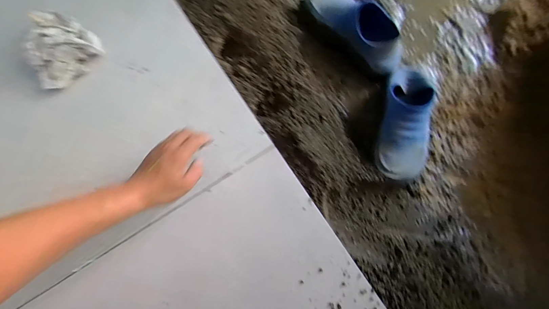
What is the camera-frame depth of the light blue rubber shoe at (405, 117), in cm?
55.3
